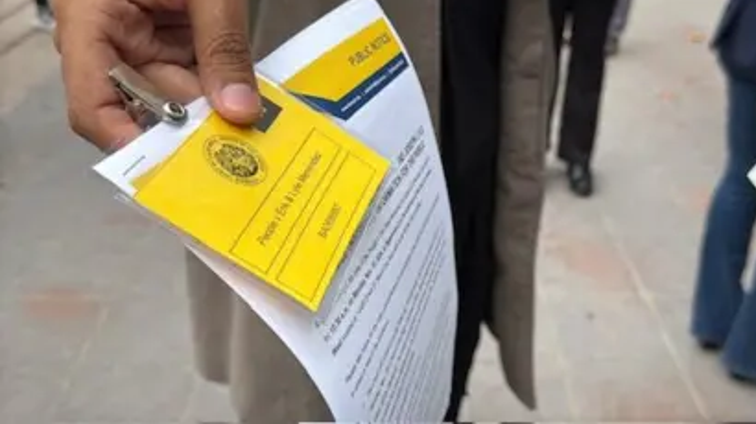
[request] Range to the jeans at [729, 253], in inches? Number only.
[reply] 184.0
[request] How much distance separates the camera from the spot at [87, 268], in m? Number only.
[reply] 5.015
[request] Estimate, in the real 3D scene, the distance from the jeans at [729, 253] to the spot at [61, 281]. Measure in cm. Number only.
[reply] 187.2
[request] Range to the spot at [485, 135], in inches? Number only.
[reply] 113.9
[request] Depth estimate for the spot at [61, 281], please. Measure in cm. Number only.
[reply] 488.8
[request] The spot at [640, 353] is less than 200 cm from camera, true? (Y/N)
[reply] N
